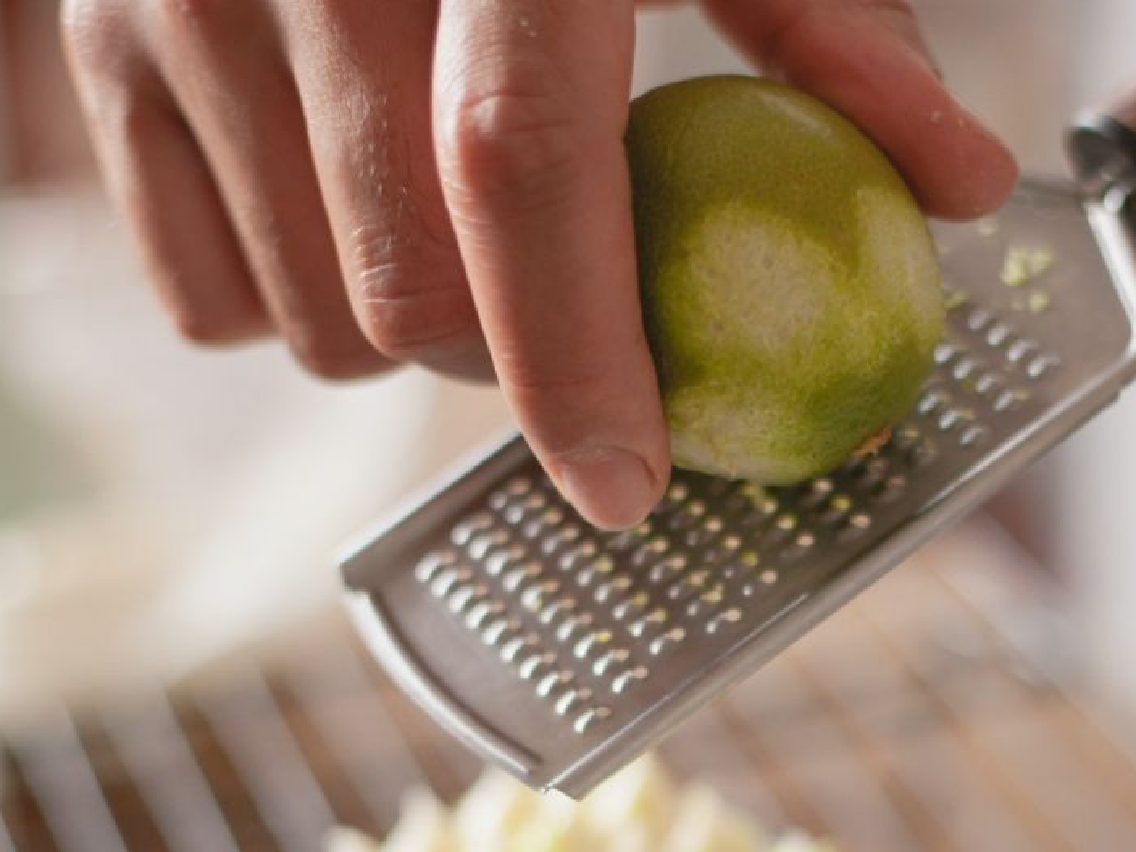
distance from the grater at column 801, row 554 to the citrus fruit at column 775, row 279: 4.3 centimetres.
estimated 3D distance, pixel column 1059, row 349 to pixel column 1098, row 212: 2.9 centimetres.
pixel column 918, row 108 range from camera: 35.1 centimetres.
